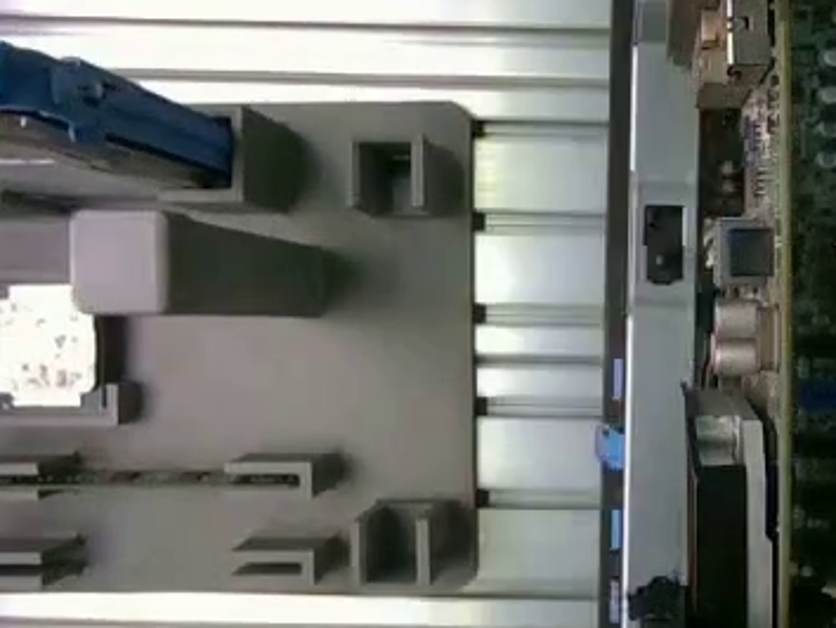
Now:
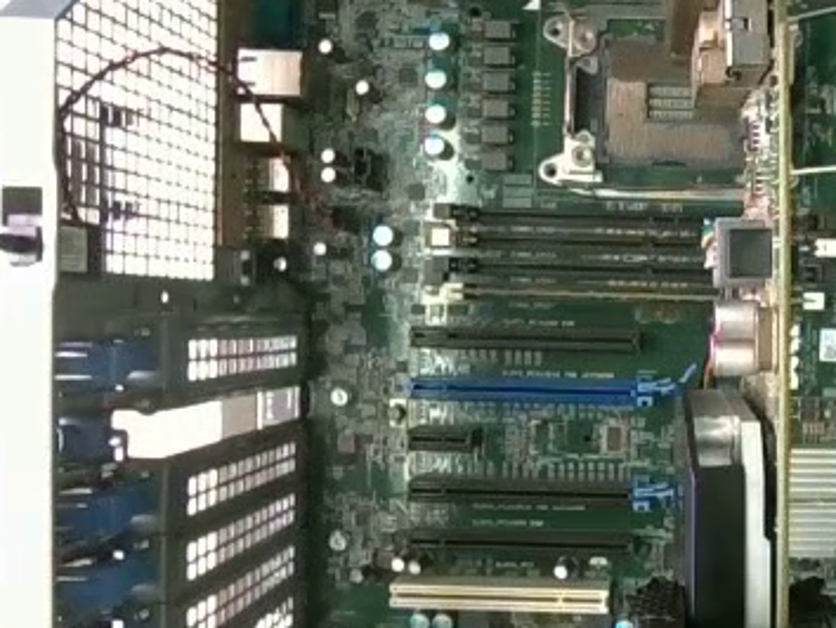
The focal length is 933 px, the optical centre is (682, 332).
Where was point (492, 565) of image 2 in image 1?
out of view
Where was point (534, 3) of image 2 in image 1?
out of view
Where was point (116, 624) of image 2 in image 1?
out of view
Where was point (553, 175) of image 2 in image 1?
out of view
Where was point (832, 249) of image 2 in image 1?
out of view
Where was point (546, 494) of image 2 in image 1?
out of view
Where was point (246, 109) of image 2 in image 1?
hidden
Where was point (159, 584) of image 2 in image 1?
hidden
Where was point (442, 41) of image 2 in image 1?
out of view
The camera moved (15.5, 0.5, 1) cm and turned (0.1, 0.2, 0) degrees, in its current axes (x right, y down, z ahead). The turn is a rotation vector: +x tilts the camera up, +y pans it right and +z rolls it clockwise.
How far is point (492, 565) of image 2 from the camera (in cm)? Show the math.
Same point in image 1: out of view, so can't triangulate
Estimated depth ≈ 37.5 cm
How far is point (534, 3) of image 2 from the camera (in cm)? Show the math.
Same point in image 1: out of view, so can't triangulate
Estimated depth ≈ 37.1 cm
